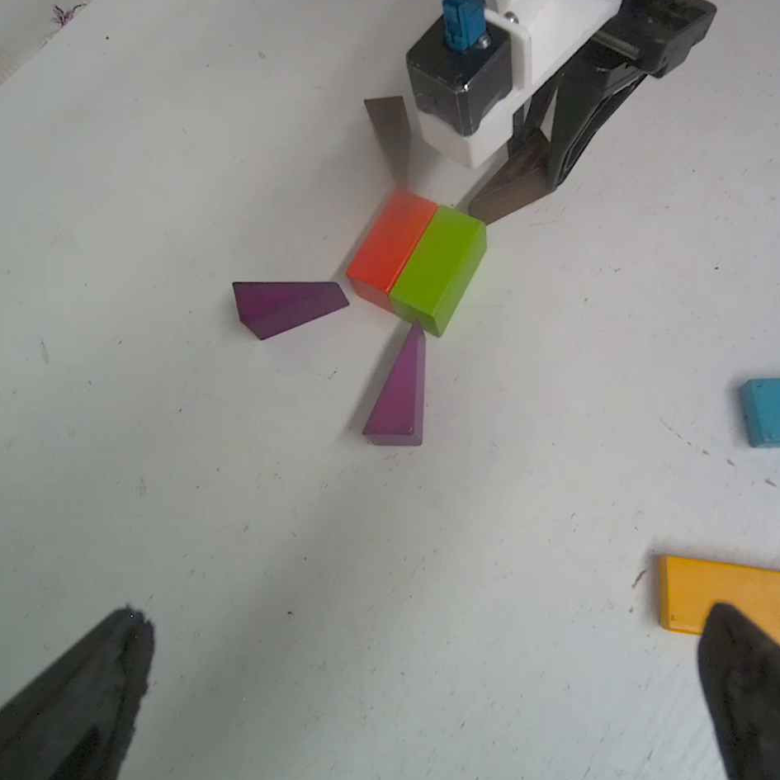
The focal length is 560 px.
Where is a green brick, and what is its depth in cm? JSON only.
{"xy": [446, 257], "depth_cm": 30.7}
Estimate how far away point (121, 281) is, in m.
0.370
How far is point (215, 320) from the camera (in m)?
0.348
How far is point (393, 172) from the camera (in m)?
0.368
